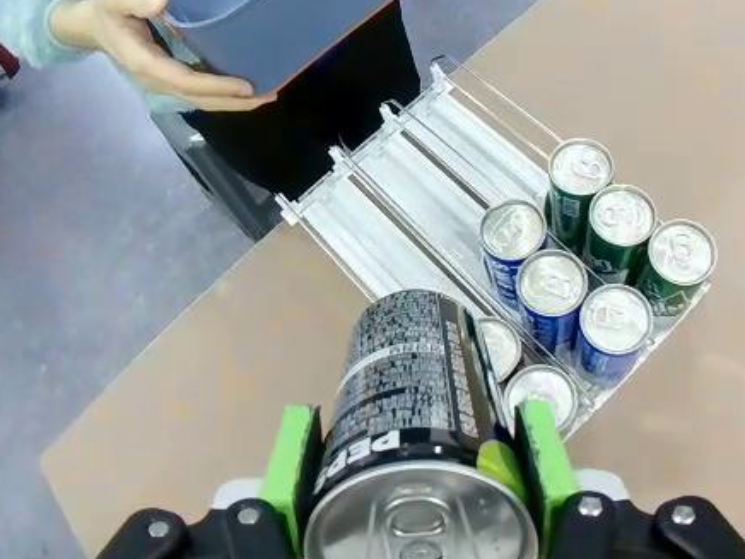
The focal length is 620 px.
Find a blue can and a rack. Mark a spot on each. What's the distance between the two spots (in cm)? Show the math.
Blue can: pixel (552, 284), depth ~ 43.9 cm
Rack: pixel (397, 211), depth ~ 64.4 cm
Difference across the image ~ 13.7 cm
Depth difference = 64.4 - 43.9 = 20.5 cm
Distance = sqrt(difference across the image**2 + depth difference**2) = sqrt(13.7**2 + 20.5**2) = 24.7 cm
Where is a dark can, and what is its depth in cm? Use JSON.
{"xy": [621, 211], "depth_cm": 45.1}
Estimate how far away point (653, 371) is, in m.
0.533
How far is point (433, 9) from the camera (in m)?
1.992
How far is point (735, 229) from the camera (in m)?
0.567
